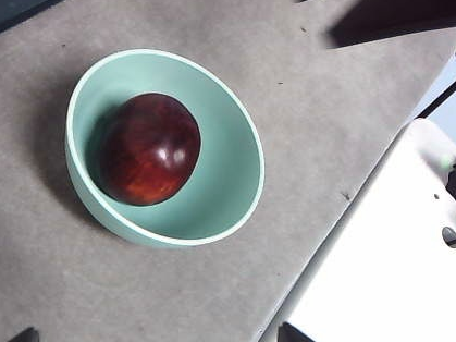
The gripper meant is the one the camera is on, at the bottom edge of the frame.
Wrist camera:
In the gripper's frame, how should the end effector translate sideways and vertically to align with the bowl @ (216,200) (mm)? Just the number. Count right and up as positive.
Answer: (33, -24)
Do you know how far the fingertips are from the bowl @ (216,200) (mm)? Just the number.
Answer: 189
